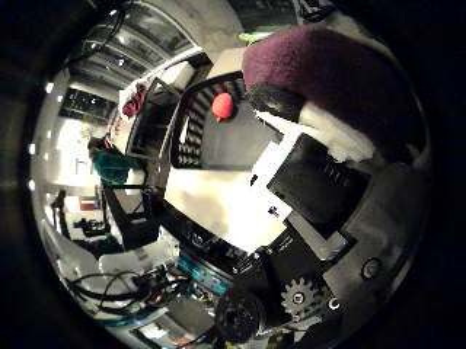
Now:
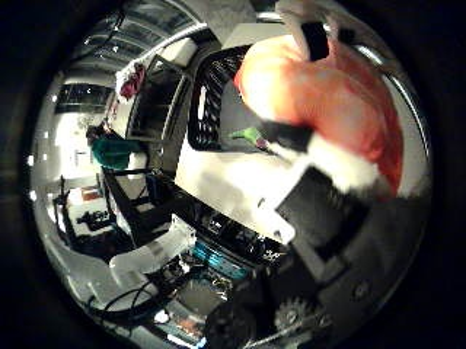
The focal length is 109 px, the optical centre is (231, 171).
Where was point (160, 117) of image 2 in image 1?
[159, 136]
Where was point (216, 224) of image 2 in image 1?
[198, 237]
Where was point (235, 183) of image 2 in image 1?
[214, 199]
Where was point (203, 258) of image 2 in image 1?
[186, 270]
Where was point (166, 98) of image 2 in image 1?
[165, 118]
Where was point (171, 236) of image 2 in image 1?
[157, 245]
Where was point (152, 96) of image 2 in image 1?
[152, 116]
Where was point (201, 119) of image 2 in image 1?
[183, 142]
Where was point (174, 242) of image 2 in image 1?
[159, 250]
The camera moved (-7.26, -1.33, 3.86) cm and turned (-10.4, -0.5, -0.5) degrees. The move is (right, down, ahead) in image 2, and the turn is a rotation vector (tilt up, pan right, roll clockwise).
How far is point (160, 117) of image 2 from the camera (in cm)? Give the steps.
Same point in image 1: (159, 136)
Lens distortion: too large to triangulate
Depth by eye ≈ 141.1 cm
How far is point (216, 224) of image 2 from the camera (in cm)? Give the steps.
Same point in image 1: (198, 237)
Lens distortion: too large to triangulate
Depth by eye ≈ 40.4 cm
